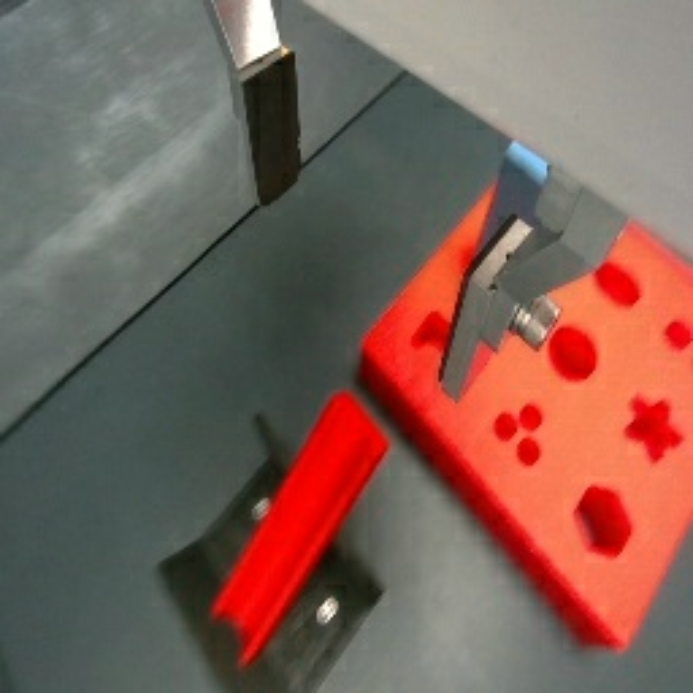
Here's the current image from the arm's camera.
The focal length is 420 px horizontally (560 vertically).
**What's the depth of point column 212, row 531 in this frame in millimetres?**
329mm

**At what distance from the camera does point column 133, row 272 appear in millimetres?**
393mm

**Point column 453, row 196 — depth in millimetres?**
448mm

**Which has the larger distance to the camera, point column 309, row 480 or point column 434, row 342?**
Point column 434, row 342

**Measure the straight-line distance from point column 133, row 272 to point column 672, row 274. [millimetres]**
474mm

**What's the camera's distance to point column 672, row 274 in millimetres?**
351mm

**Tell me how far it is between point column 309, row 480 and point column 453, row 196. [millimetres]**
294mm

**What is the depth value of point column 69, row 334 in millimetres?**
374mm

